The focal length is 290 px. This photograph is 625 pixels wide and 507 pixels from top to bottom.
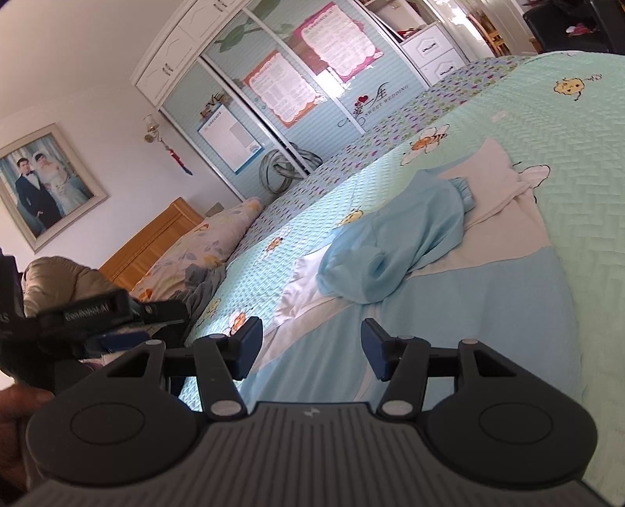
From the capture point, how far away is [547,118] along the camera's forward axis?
1.088 ft

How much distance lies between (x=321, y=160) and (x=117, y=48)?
231.3 cm

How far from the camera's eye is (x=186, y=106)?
7.994ft

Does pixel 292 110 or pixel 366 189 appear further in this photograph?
pixel 292 110

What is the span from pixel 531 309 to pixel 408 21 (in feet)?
9.656

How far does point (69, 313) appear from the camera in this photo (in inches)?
5.44

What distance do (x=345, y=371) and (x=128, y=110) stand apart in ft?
9.956

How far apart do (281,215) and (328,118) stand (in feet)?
4.604

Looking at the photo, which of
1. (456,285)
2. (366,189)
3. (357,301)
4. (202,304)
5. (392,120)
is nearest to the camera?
(456,285)

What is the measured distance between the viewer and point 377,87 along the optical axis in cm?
206.7

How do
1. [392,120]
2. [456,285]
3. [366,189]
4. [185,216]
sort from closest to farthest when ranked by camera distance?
[456,285]
[366,189]
[392,120]
[185,216]

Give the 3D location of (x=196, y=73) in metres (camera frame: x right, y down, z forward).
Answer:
(-1.130, -1.745, 2.232)

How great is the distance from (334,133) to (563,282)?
2479 millimetres

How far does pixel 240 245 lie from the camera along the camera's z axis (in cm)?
159.5

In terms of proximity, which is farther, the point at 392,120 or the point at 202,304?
the point at 392,120

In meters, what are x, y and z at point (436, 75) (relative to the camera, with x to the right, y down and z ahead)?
(0.986, -1.455, 1.878)

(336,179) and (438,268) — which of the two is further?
(336,179)

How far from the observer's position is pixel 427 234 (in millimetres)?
354

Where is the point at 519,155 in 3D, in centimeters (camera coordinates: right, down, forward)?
(30.2, -14.8, 33.4)

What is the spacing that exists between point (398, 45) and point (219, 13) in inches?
63.04

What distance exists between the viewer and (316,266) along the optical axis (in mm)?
553

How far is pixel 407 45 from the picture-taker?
179.5 cm

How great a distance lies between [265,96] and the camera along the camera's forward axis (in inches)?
90.91
